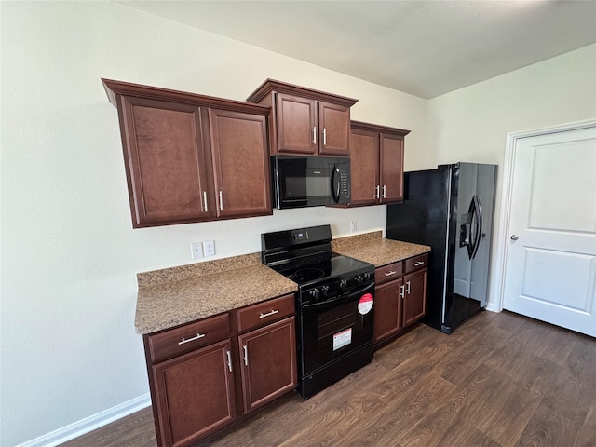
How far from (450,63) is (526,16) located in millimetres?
699

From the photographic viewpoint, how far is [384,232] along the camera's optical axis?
311 centimetres

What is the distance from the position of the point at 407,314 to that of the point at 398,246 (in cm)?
70

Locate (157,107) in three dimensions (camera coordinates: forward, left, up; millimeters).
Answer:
(1457, 818, 677)

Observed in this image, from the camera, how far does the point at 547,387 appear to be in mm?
1906

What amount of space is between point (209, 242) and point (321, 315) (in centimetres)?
103

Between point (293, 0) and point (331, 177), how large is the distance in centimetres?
120

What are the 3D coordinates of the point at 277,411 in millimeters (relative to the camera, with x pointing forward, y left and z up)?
(1788, 143, -1344)

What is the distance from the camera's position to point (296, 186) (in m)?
1.92

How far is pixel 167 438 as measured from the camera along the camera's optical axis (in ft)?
4.50

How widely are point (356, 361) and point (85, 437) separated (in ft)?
6.48

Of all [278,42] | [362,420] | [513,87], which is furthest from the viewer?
[513,87]

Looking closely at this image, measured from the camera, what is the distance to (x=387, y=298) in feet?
7.66

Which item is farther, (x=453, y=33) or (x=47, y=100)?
(x=453, y=33)

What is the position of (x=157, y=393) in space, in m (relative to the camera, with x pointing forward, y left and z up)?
(1.32, 0.74, -0.90)

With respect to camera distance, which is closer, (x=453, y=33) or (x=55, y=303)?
(x=55, y=303)

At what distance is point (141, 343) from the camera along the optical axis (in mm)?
1816

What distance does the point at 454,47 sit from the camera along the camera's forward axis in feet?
7.21

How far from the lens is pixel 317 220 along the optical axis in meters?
2.53

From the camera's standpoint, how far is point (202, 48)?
1.87m

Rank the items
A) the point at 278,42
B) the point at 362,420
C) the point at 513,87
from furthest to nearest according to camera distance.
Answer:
the point at 513,87 → the point at 278,42 → the point at 362,420

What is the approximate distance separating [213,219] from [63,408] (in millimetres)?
1557

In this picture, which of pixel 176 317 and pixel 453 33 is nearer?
pixel 176 317
